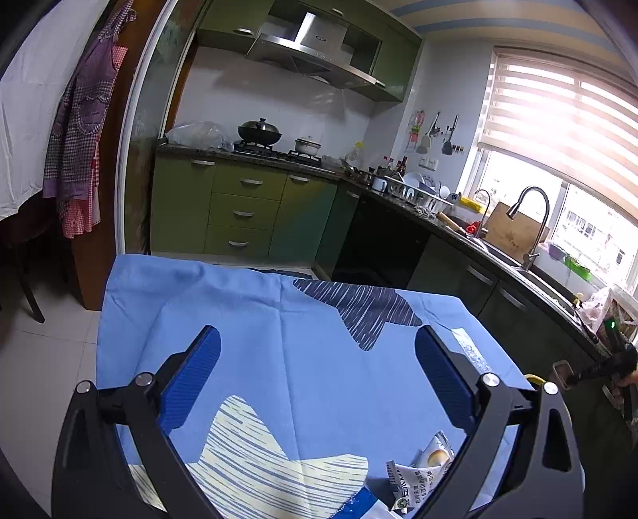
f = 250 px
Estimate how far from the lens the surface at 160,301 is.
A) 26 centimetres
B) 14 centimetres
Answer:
A
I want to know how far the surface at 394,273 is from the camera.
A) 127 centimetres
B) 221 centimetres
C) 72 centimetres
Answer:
A
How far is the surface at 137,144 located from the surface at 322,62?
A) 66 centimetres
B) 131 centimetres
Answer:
B
